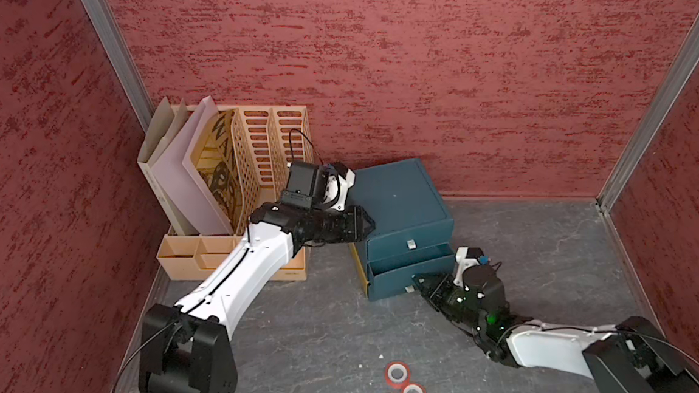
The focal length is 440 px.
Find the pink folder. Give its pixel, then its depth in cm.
(170, 167), 91.2 cm
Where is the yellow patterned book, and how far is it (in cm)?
(220, 158), 102.9 cm
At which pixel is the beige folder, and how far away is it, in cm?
(167, 121), 97.9 cm
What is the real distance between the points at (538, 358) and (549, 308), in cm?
40.9
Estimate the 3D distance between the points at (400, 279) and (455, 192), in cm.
45.6
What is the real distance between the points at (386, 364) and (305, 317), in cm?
21.7
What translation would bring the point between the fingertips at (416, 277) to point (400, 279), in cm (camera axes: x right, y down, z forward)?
-3.6, 0.3, -2.1
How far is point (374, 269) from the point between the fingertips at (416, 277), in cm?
9.3
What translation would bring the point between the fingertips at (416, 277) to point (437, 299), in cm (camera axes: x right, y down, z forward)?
3.2, 3.5, -9.5
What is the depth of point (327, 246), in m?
1.124
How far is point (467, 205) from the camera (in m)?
1.230
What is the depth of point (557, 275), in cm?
107.8
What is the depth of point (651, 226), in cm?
107.8
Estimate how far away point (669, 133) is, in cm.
102.1
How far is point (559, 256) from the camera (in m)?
1.116
